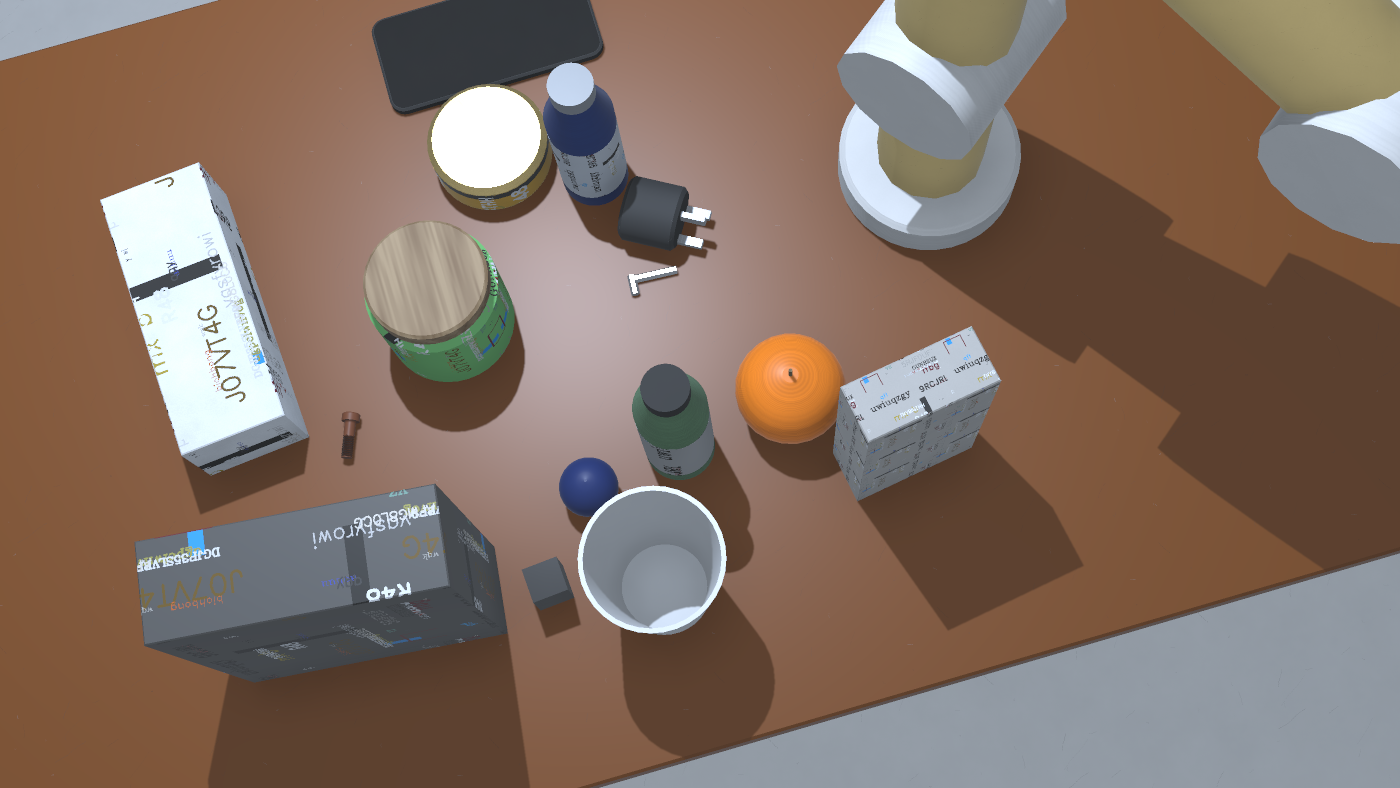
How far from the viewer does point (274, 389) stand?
3.641ft

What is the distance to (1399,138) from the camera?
82.5 centimetres

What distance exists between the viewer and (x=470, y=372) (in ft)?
3.78

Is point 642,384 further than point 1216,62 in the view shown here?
No

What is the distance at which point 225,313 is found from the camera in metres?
1.13

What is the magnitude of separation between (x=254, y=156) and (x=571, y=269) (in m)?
0.25

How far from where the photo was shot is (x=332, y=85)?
4.050ft

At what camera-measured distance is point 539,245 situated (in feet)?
3.91

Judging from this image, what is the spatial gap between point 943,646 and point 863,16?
46.0 centimetres

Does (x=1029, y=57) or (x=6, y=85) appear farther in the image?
(x=6, y=85)

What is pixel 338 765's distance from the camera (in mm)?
1103

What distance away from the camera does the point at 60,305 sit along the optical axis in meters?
1.20

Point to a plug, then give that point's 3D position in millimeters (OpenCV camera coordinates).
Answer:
(658, 215), at (-28, -122, 1153)

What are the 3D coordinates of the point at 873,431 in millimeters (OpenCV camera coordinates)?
(100, 22, 974)

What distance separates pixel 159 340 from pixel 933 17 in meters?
0.56

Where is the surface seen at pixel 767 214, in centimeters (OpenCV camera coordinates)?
(4.8, -12.7, 119.0)

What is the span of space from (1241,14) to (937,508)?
1.411 ft

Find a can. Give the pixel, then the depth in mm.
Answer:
(489, 146), 1177 mm

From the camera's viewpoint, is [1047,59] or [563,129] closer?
[563,129]
